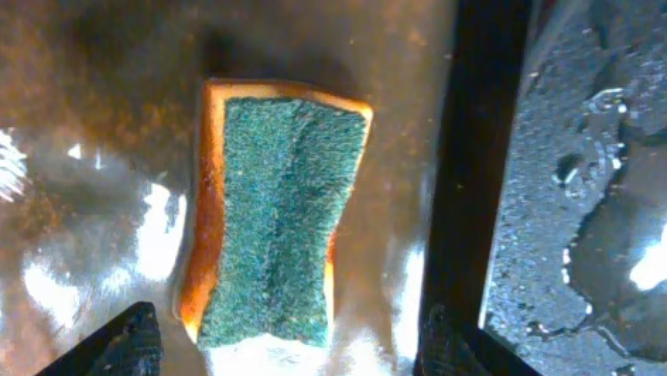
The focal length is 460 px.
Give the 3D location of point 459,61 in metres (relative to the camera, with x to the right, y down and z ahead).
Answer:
(0.046, -0.046, 0.170)

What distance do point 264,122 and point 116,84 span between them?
0.053 metres

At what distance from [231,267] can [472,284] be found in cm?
9.0

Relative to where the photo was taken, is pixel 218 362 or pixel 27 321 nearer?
pixel 27 321

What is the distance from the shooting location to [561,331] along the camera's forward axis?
245 mm

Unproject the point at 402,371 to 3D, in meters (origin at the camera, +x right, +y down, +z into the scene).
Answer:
(0.031, 0.085, 0.220)

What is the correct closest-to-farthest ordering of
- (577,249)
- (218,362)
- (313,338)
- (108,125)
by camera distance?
(108,125) < (313,338) < (218,362) < (577,249)

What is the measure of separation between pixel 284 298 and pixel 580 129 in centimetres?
14.6

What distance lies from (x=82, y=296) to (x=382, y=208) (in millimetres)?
118

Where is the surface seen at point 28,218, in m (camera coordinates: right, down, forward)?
(-0.103, 0.010, 0.147)

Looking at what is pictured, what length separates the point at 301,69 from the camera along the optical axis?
0.160 m

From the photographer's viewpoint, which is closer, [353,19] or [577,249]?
[353,19]

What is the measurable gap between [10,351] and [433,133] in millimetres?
178

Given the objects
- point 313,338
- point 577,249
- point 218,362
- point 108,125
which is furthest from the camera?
point 577,249

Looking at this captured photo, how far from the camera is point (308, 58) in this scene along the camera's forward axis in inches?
6.27

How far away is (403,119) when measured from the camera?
178 millimetres

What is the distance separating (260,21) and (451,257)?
0.379 feet

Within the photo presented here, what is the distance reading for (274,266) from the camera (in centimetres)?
15.2

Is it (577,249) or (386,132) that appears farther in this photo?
(577,249)

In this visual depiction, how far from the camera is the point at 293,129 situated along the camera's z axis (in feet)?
0.450

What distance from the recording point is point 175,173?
15.8 centimetres

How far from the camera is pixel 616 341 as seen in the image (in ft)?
0.855

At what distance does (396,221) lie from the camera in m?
0.193
